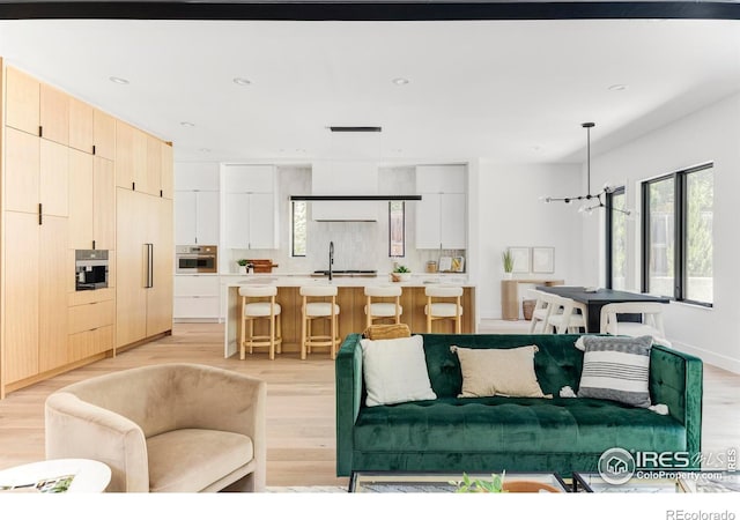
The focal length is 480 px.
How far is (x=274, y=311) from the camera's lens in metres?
5.60

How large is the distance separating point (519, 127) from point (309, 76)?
123 inches

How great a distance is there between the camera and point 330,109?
18.0 feet

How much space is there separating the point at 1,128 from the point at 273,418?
3377 mm

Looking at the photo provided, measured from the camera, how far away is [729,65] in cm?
414

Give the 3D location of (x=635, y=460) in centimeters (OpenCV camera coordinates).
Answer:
(127, 96, 229)

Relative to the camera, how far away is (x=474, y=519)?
746 mm

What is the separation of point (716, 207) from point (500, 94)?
2.70 m

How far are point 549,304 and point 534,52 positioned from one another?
2903 mm

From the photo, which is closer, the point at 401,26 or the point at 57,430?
the point at 57,430

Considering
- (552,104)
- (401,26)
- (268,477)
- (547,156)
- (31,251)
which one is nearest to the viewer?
(268,477)

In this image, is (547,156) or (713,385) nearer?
(713,385)

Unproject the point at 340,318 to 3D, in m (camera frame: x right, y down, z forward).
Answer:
(-0.37, 0.74, 6.09)

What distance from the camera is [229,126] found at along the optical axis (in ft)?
20.7

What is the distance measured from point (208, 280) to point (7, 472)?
7026 millimetres

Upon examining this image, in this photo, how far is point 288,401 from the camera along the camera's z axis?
158 inches

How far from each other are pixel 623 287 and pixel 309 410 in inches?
229

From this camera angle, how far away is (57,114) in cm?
475

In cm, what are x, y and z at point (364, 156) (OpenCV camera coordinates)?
(-7, -145, 671)

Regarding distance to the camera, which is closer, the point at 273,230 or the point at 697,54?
the point at 697,54

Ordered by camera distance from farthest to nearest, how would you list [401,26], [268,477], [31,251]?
[31,251]
[401,26]
[268,477]

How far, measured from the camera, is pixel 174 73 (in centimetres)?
441

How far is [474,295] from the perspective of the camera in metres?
5.89
